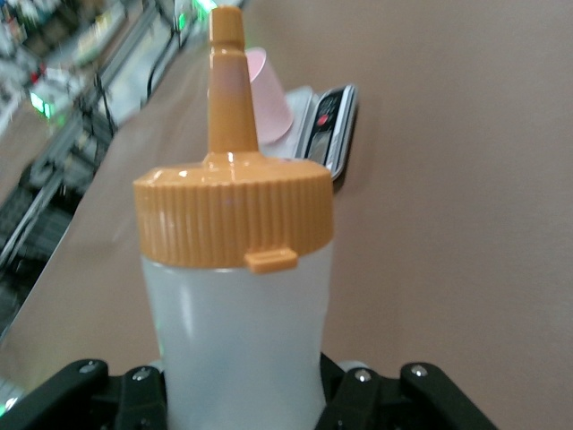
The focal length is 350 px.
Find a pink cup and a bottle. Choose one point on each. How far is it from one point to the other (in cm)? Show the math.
Pink cup: at (273, 114), depth ≈ 39.0 cm
Bottle: at (235, 226), depth ≈ 7.5 cm
Difference across the image ≈ 11.7 cm
Depth difference = 39.0 - 7.5 = 31.5 cm
Total distance = sqrt(difference across the image^2 + depth difference^2) = sqrt(11.7^2 + 31.5^2) = 33.6 cm
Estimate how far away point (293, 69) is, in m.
0.56
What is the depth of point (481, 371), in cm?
22.6
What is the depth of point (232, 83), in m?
0.09
